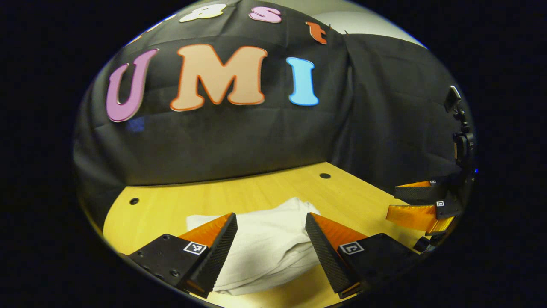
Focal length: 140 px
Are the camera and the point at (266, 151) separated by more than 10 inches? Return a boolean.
True
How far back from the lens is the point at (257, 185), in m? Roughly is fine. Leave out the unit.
0.53
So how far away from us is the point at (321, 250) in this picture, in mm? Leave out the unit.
82
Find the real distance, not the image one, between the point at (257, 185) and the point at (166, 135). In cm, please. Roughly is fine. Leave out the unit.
42
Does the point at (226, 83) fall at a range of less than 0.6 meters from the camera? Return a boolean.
True
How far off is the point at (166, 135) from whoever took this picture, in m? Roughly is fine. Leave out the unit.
0.38
